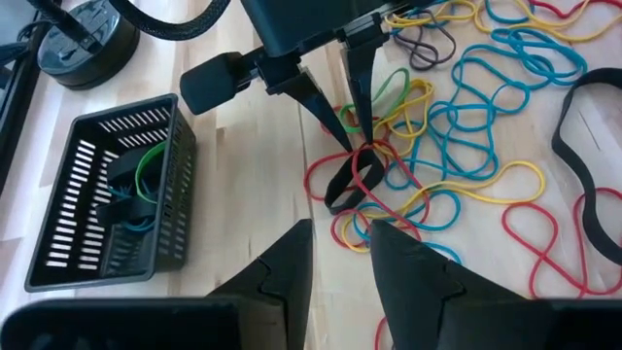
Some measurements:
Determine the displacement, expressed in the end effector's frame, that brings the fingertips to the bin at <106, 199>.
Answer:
20.8 cm left, 6.5 cm down, 17.5 cm forward
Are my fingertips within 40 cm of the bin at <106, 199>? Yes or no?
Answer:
Yes
